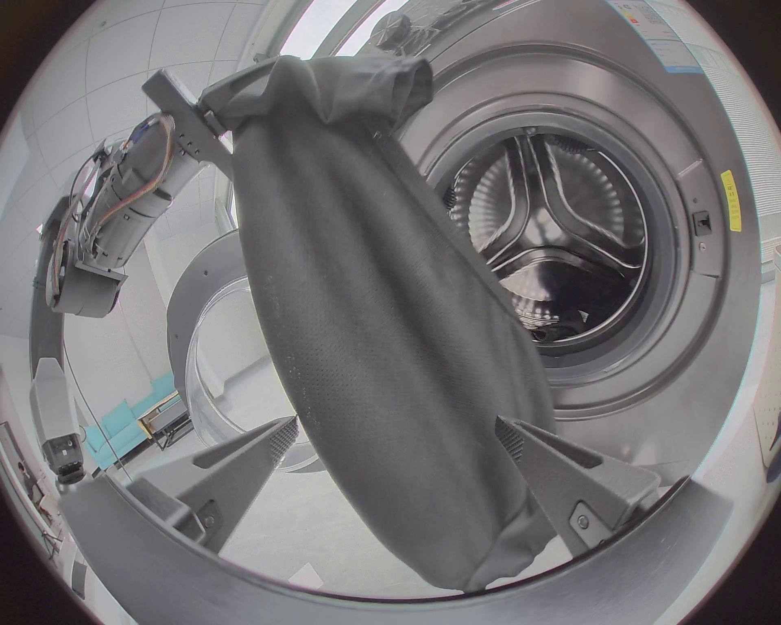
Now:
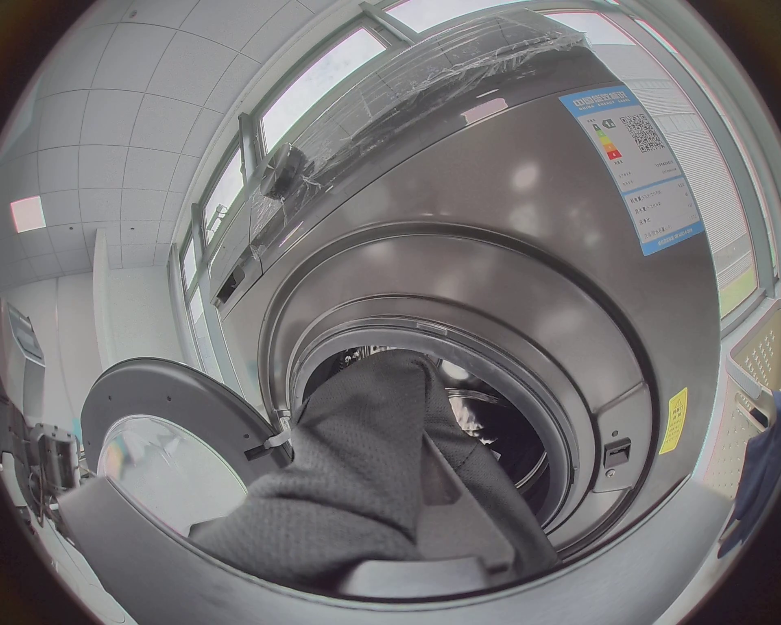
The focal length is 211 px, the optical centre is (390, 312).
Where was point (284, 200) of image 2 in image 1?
[401, 48]
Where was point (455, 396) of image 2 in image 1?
[542, 259]
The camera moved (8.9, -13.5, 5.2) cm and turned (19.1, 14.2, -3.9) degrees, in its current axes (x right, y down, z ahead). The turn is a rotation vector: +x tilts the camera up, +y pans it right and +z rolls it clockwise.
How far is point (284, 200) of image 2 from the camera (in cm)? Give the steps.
In image 1: (401, 48)
Lens distortion: too large to triangulate
Depth by eye ≈ 17.8 cm
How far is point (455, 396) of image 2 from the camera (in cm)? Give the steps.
In image 1: (542, 259)
Lens distortion: too large to triangulate
Depth by eye ≈ 44.4 cm
